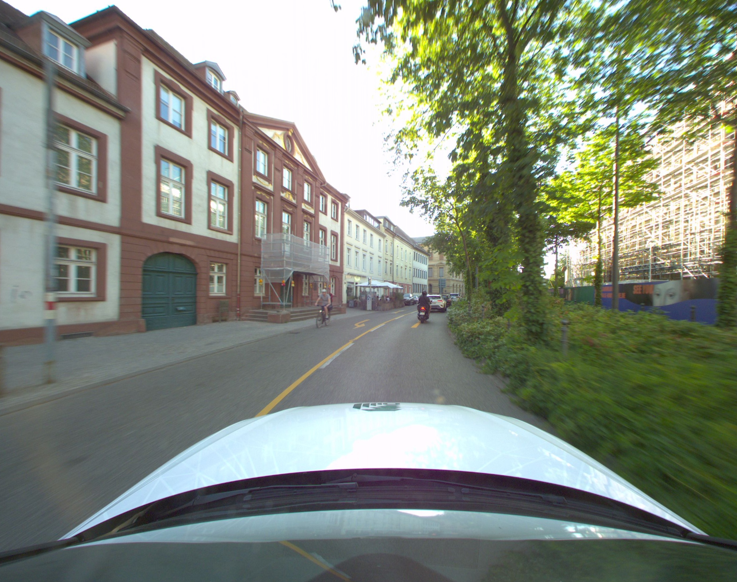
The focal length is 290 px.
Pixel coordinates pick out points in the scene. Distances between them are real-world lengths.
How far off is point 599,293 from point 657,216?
2461 cm

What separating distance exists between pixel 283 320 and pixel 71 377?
9.58m

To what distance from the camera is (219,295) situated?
14.9m

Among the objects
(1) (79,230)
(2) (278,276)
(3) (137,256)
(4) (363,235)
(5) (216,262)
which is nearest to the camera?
(1) (79,230)

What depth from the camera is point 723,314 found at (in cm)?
655

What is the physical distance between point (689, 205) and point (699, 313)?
82.4ft

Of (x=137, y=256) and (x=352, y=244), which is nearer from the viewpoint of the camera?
(x=137, y=256)

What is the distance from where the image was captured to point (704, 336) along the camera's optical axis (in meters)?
4.56

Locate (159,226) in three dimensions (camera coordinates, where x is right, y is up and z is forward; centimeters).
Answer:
(-848, 258, 1185)

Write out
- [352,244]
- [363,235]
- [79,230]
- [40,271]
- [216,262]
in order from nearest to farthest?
[40,271] → [79,230] → [216,262] → [352,244] → [363,235]

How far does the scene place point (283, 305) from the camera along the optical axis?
65.0 ft

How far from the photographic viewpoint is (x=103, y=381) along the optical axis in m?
5.29

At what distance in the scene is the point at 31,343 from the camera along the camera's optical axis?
832 centimetres

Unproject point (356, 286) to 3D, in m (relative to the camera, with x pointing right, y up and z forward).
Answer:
(-1.37, 0.48, 33.78)

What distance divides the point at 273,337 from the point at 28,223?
24.5 feet

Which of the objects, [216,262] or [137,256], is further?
[216,262]

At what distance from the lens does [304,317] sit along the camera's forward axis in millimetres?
17065

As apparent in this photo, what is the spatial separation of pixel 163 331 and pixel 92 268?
319 centimetres

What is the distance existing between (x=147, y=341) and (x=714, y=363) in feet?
41.9

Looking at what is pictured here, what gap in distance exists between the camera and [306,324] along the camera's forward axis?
15.0 metres

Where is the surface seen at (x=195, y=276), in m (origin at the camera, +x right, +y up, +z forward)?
(-8.09, 0.65, 13.60)

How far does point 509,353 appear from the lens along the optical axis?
5.19 meters

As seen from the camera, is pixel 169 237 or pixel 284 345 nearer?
pixel 284 345
